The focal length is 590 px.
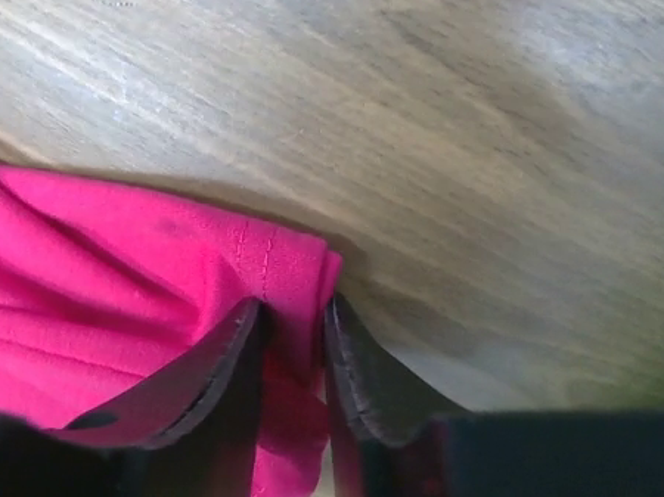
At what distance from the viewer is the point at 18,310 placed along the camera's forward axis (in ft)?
0.52

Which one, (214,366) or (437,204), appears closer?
(214,366)

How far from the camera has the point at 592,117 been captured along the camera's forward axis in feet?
0.40

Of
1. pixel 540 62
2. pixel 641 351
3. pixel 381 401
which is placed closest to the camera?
pixel 381 401

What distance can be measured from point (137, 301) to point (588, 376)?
0.12 metres

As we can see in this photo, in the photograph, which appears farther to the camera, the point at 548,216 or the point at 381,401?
the point at 548,216

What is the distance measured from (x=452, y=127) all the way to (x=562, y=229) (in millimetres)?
34

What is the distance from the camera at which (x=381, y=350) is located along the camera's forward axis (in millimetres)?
103

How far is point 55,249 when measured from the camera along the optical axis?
5.98 inches

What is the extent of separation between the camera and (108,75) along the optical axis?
13.7cm

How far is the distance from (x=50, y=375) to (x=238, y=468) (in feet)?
0.31

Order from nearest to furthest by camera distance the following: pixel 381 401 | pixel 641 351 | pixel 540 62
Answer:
pixel 381 401
pixel 540 62
pixel 641 351

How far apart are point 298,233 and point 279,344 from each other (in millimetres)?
30

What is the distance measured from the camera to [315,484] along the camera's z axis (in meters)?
0.16

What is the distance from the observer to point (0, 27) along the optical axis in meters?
0.14

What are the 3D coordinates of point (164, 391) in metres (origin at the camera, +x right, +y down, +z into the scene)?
(-0.025, 0.021, 0.086)

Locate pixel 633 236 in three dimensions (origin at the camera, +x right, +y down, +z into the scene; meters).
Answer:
(0.067, -0.003, 0.131)

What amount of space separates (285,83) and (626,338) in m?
0.10

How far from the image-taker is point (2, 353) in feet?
0.55

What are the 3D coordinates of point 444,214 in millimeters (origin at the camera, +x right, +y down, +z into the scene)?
(26, -8, 136)

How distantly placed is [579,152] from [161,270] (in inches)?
4.10

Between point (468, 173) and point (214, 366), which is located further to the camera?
point (468, 173)

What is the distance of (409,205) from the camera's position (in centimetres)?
13.7
